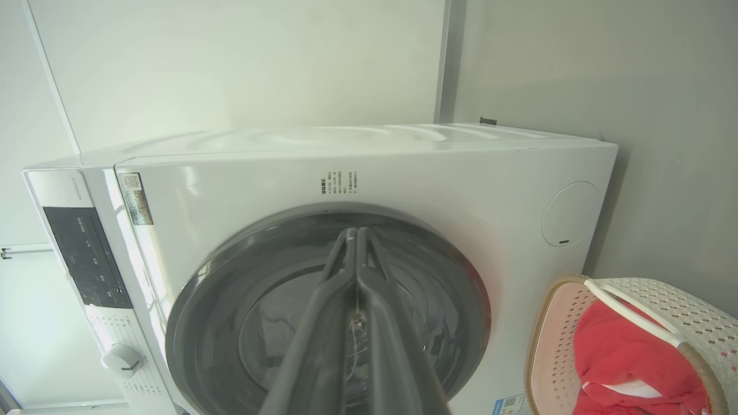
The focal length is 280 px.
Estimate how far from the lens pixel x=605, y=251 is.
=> about 0.499m
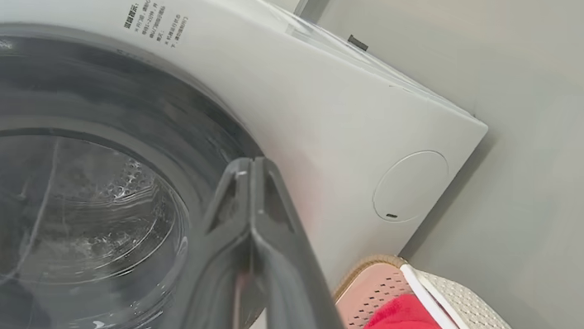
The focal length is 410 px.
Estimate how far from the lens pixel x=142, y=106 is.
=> about 0.358m
